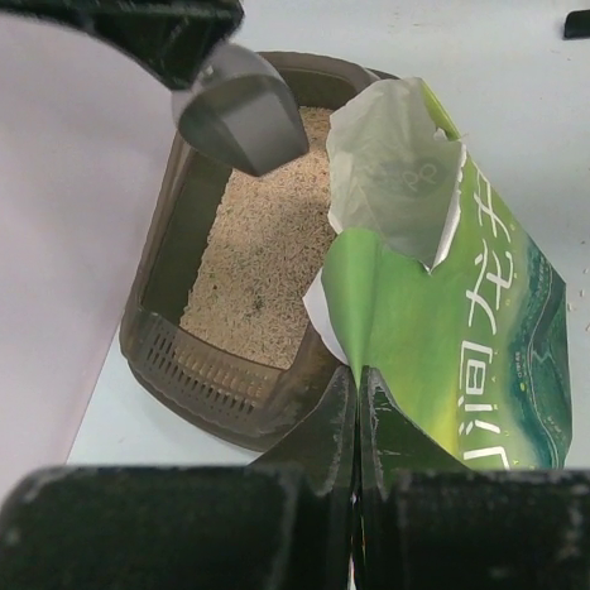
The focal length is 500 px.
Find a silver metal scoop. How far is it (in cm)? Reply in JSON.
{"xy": [238, 116], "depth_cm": 35.5}
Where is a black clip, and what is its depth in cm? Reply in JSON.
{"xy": [585, 22], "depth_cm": 42.7}
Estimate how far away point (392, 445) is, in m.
0.08
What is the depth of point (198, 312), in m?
0.55
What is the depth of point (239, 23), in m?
0.23
